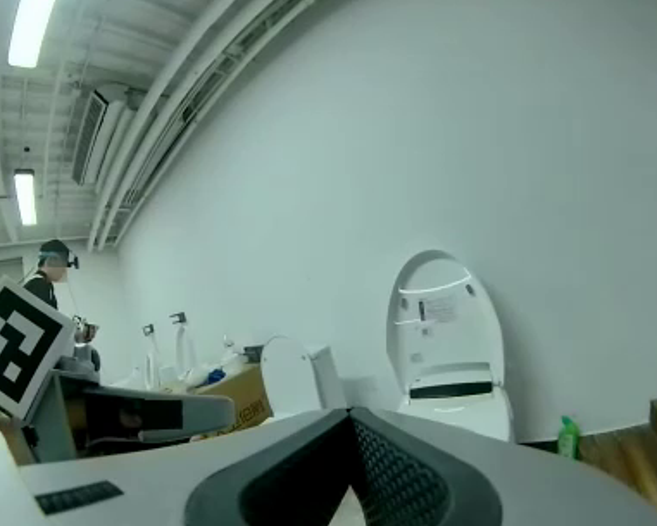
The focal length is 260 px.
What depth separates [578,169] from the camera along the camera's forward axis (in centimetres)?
67.3

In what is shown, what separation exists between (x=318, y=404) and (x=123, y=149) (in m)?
2.488

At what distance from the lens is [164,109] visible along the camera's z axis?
1.646 meters

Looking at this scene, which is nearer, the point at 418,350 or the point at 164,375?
the point at 418,350

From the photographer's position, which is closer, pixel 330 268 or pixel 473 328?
pixel 473 328

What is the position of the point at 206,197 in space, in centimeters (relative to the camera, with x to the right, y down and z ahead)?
(-97.4, -52.6, 195.8)

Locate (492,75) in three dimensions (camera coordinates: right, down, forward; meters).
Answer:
(0.648, -0.783, 0.814)

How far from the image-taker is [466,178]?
3.020ft

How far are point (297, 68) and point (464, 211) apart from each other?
1.301m

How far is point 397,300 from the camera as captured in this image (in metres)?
1.004

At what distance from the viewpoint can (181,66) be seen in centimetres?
141.7

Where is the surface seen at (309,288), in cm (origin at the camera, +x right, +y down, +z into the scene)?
(-10.4, 14.0, 140.0)

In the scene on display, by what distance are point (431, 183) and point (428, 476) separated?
109.9 cm

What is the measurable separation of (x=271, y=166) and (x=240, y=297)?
0.896m

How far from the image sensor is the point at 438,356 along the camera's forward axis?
0.887 metres

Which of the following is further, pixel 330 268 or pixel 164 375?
pixel 164 375

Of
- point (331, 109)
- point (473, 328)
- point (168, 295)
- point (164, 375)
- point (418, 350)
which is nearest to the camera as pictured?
point (473, 328)

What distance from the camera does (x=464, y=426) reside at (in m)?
0.650

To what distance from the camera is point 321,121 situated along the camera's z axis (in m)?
1.299

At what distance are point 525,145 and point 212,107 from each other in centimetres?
217.6

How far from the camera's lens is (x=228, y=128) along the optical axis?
1.769 metres

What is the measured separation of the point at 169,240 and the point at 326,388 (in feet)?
7.266

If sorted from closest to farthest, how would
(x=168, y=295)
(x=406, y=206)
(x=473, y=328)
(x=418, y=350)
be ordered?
(x=473, y=328) → (x=418, y=350) → (x=406, y=206) → (x=168, y=295)
